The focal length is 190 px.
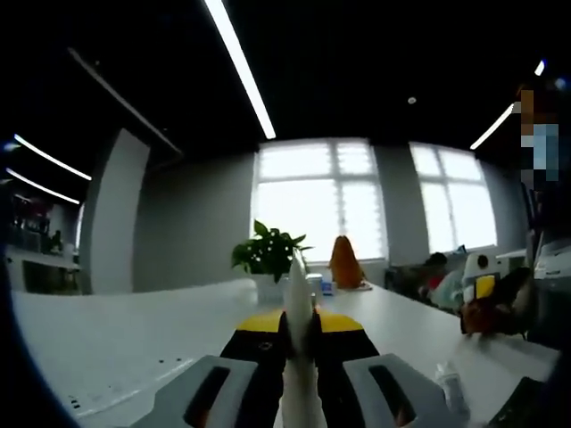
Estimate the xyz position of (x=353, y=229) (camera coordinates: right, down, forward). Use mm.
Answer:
(750, 42, 2315)

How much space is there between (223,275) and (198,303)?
1.782 m

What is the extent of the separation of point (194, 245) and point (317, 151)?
7.423 feet

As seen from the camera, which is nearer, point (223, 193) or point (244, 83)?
point (244, 83)

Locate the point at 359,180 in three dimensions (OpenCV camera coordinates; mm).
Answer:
(886, -628, 2438)

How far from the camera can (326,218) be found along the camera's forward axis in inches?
93.88

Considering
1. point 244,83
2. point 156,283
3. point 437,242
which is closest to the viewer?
point 244,83

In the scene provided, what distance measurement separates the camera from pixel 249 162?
2.637 metres

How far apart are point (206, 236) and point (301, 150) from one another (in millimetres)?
1860

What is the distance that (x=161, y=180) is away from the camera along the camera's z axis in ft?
9.464

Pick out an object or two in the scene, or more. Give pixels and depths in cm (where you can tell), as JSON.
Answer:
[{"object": "white table", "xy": [135, 339]}, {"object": "small clear bottle", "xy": [451, 385]}, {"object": "slim white tube", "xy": [297, 290], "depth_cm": 10.7}, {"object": "potted plant", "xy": [267, 254], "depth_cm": 81.5}]

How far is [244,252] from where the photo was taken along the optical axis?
85.7cm

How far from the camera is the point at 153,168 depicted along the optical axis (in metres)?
2.903

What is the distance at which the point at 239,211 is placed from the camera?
249.3cm

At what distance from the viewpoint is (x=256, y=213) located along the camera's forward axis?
8.234 feet

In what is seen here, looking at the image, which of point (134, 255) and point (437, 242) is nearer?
point (437, 242)

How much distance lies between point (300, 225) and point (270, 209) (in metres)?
0.444

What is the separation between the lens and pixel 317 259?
2298 mm
